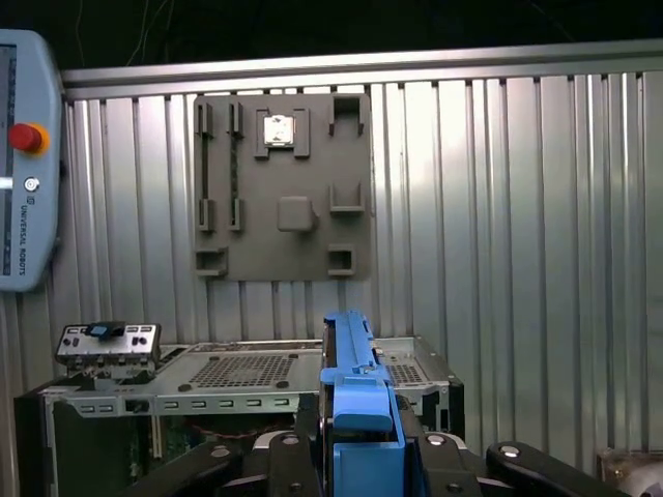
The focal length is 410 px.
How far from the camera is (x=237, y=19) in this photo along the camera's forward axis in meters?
1.316

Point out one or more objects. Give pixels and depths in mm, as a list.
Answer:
- grey fixture plate [279,187]: 483 mm
- teach pendant [26,156]: 458 mm
- disk [350,374]: 144 mm

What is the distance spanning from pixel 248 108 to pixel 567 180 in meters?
0.388

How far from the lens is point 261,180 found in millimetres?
483

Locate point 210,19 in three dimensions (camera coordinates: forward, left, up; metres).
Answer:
(1.321, 0.393, 0.764)

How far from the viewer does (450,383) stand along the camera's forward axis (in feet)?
1.064

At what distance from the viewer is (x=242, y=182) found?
0.483 meters

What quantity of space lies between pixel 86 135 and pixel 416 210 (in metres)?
0.409

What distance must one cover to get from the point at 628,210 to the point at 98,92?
65.1 cm

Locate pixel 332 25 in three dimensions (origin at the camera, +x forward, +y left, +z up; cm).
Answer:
(130.7, -0.1, 73.5)

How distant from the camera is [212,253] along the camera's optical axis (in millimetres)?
464

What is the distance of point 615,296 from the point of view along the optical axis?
487 mm

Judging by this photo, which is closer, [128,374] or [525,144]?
[128,374]

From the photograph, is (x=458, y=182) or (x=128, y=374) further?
(x=458, y=182)

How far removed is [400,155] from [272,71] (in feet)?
0.598

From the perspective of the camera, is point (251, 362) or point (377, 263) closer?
point (251, 362)

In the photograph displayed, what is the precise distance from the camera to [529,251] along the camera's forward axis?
487 millimetres

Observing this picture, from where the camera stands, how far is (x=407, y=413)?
0.424ft
